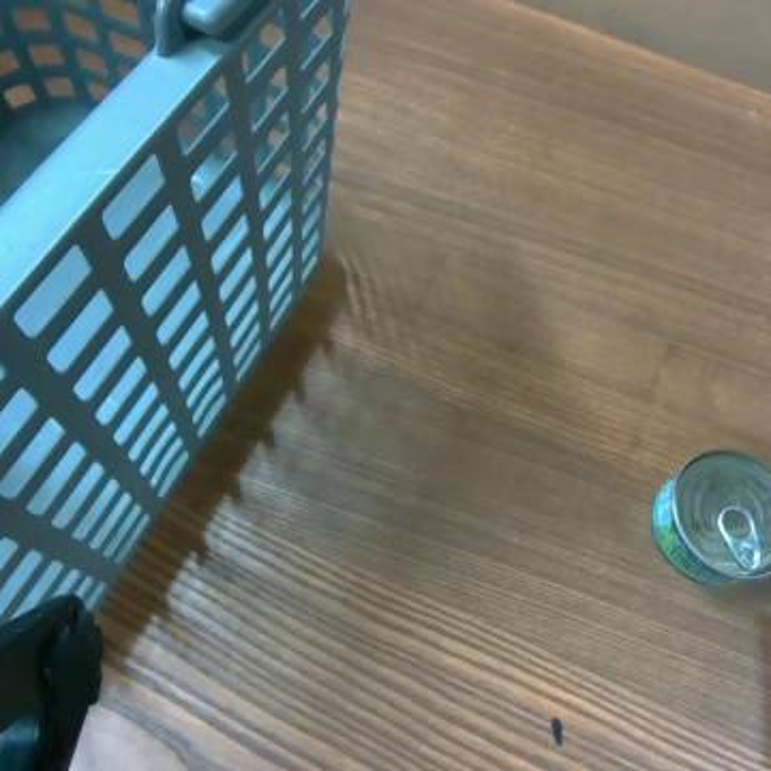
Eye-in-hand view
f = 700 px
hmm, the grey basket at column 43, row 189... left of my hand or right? Left.
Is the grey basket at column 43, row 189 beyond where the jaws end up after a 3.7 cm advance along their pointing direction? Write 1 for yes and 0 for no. 1
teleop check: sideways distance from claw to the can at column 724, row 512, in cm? Right 16 cm.
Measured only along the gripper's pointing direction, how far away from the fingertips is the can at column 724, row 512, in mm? 253 mm.
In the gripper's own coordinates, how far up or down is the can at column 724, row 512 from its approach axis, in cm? Down 17 cm.
